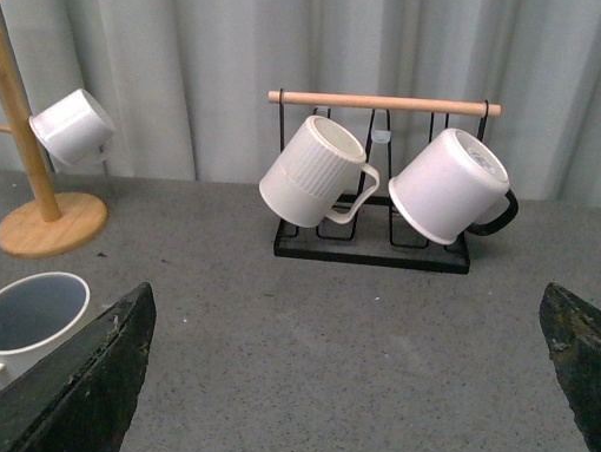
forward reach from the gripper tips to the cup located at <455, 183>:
31.2 centimetres.
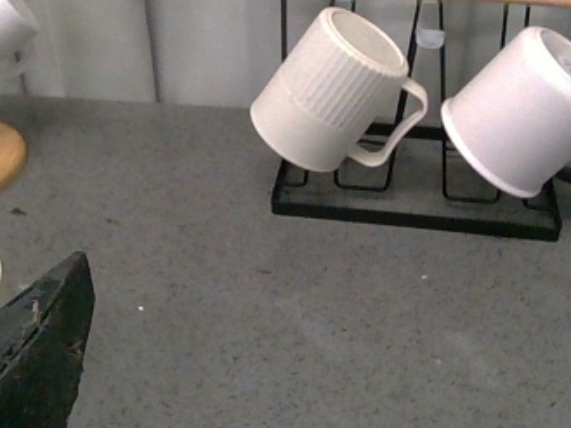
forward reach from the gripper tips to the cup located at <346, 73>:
34.0 centimetres.
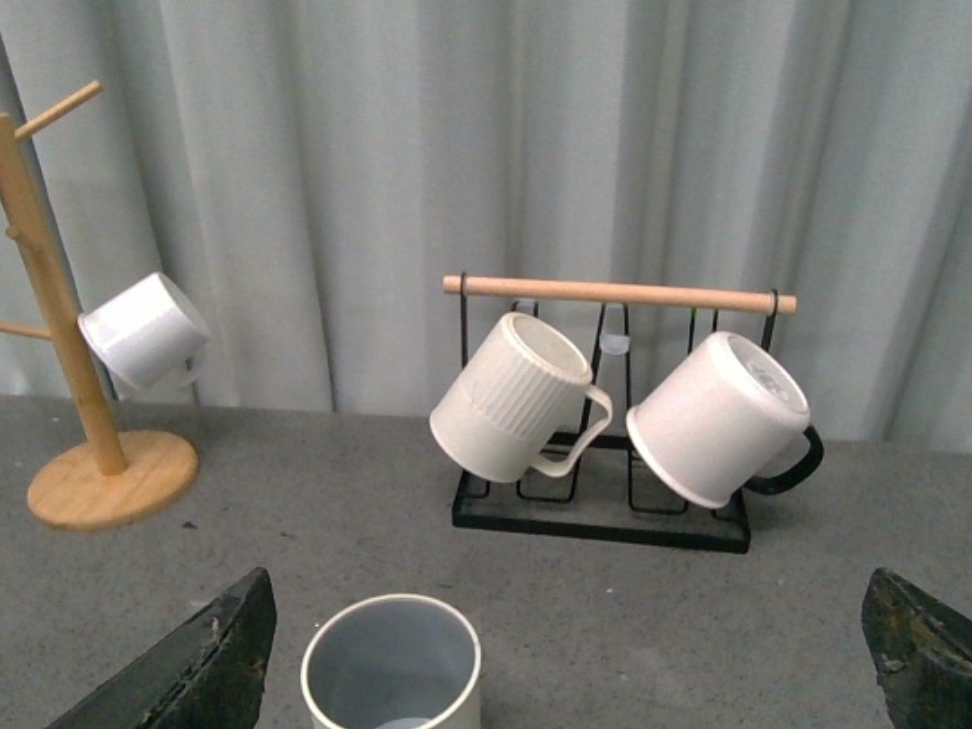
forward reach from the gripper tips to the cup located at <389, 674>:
18.9 centimetres.
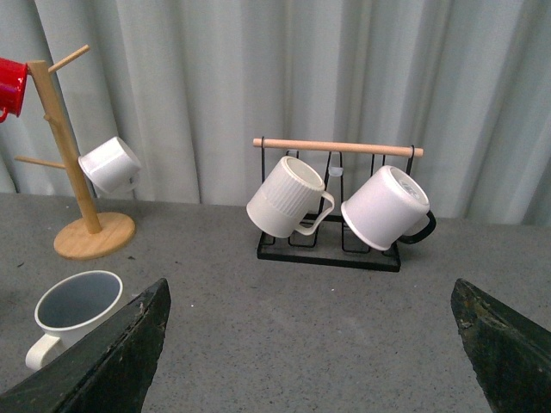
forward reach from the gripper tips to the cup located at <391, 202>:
31.2 centimetres.
